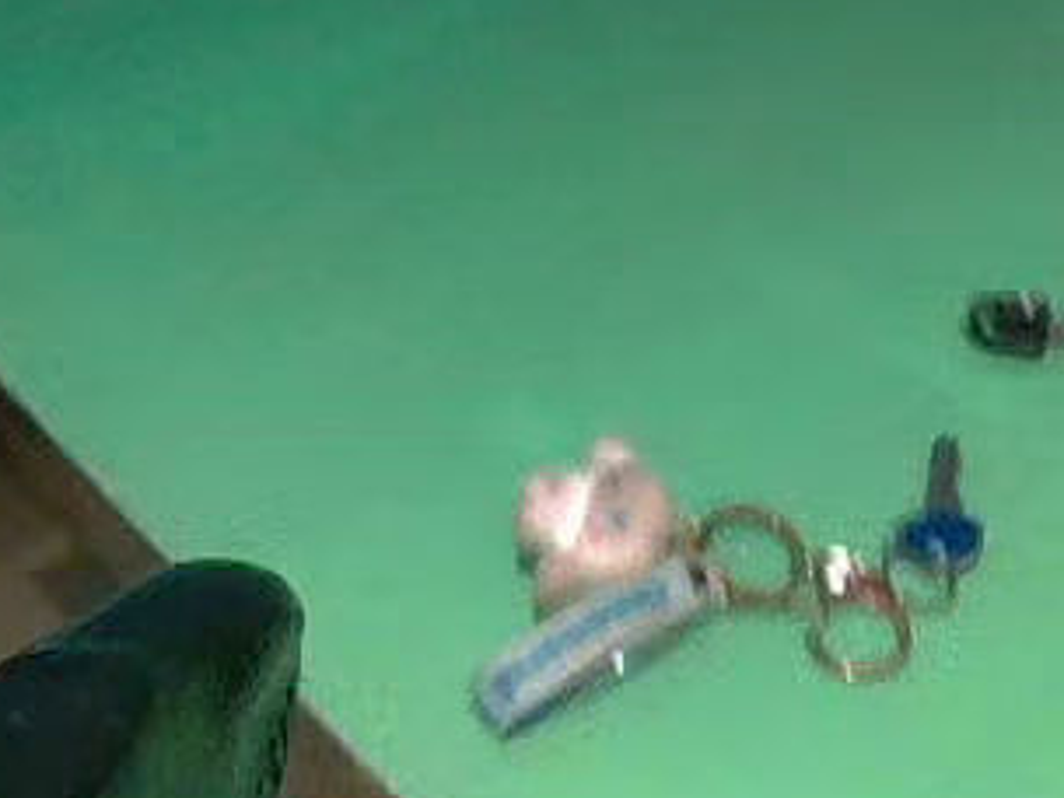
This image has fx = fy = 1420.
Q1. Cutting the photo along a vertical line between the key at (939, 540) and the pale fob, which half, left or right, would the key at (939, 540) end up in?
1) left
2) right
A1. 2) right

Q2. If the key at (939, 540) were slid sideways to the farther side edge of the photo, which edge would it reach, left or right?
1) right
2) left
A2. 2) left

